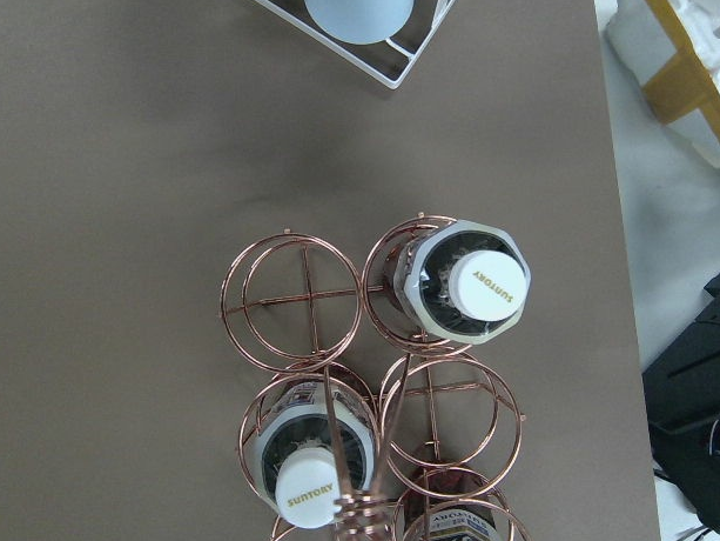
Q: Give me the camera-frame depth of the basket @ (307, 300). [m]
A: 0.456 meters
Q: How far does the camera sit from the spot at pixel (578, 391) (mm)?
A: 461 millimeters
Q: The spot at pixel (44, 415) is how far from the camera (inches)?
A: 17.9 inches
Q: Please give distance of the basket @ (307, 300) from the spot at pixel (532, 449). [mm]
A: 228 millimeters
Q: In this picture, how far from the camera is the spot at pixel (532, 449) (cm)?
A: 45.9 centimeters
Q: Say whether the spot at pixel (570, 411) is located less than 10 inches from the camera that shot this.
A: No
